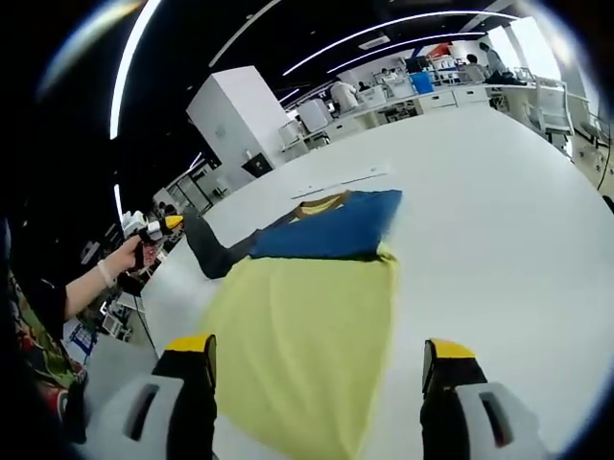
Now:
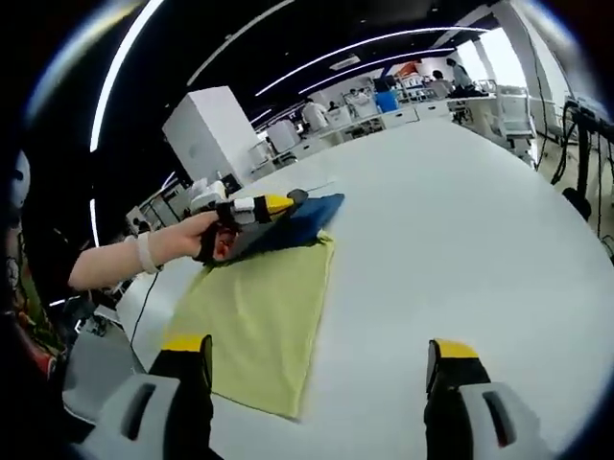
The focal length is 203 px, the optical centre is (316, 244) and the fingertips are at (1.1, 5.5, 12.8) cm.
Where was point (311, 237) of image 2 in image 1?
[370, 251]
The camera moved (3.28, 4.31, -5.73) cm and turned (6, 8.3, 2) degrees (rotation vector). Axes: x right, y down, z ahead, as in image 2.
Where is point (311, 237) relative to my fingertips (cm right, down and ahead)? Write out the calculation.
In image 1: (370, 251)
Lens distortion: small
Corrected for the turn = (370, 251) rotated by (-6, -8.3, -2) degrees = (340, 271)
Shift in y = 271 - 237 = 34 px
Pixels from centre = 271 - 244 = 27 px
Depth = (focal length × move down - pixels from centre × move ahead) / shift = (203 × 4.31 - 27 × (-5.73)) / 34 = (874.93 - (-154.71)) / 34 = 1029.64 / 34 = 30.3 cm
Right of the camera = (x - centre x) × depth / focal length = (311 - 316) × 30.3 / 203 = -0.7 cm
Down from the camera = (y - centre y) × depth / focal length = (237 - 244) × 30.3 / 203 = -1.0 cm
From the fingertips = (right, down, depth) - fingertips = (-0.7, -1.0, 30.3) - (1.1, 5.5, 12.8) = (-1.8, -6.5, 17.5) cm
Is that point where the fingertips would close? no
